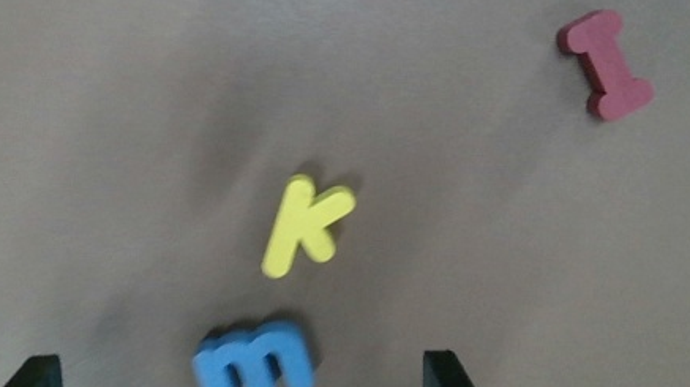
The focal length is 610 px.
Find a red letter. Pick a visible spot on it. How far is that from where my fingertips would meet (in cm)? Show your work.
Where the fingertips would meet: pixel (244, 360), depth ≈ 16.4 cm
Red letter: pixel (605, 65), depth ≈ 18.7 cm
Ahead = object depth - fingertip depth = 18.7 - 16.4 = 2.3 cm
Right of the fingertips ≈ 11.0 cm
Down from the fingertips ≈ -8.2 cm
Straight-line distance = √(ahead² + right² + down²) = √(2.3² + 11.0² + (-8.2)²) = 13.9 cm
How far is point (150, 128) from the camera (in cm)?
19.9
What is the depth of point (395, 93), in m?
0.197
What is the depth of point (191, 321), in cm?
21.0
